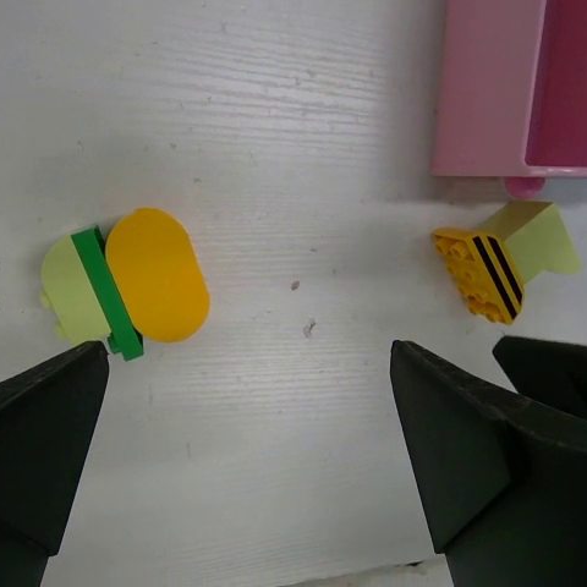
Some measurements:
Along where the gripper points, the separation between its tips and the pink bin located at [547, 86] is 19.0 cm.
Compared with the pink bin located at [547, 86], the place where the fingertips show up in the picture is lower.
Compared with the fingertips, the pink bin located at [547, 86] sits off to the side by 17.2 cm to the right.
